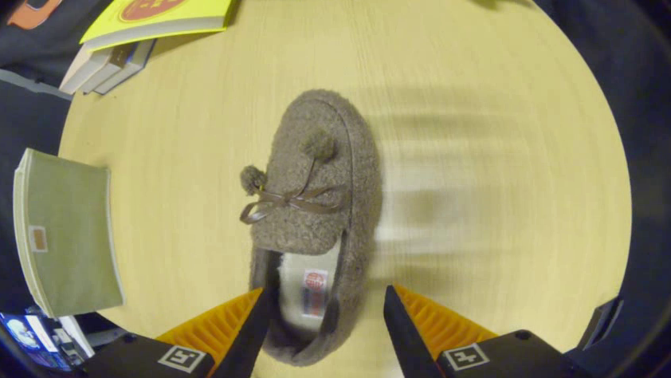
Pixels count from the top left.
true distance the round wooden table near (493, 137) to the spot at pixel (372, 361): 26.3 centimetres
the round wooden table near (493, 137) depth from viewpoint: 19.5 centimetres
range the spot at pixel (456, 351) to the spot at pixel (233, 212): 23.1 centimetres
